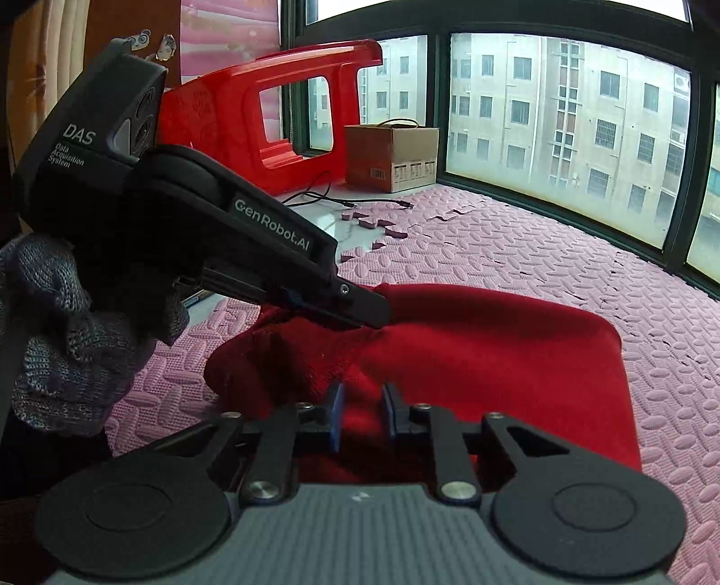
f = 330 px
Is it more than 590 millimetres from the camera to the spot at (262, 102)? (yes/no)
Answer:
Yes.
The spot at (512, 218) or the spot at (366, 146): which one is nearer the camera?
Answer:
The spot at (512, 218).
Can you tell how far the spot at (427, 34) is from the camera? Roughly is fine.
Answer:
587 millimetres.
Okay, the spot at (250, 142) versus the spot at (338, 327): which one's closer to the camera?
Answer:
The spot at (338, 327).
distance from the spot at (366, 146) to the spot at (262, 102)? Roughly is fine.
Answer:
581 millimetres.
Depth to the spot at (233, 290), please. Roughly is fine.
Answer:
165 millimetres.
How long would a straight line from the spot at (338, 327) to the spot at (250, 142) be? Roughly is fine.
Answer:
522 millimetres.
